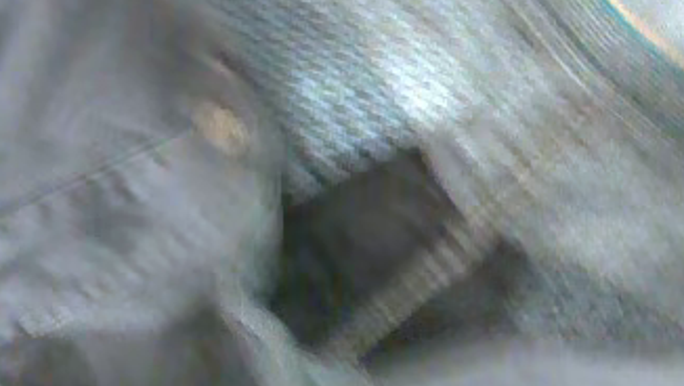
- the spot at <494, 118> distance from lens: 22.5cm
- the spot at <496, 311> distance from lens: 21.4cm
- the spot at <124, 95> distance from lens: 25.8cm
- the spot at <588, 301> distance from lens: 20.8cm
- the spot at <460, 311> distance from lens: 21.7cm
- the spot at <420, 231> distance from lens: 22.4cm
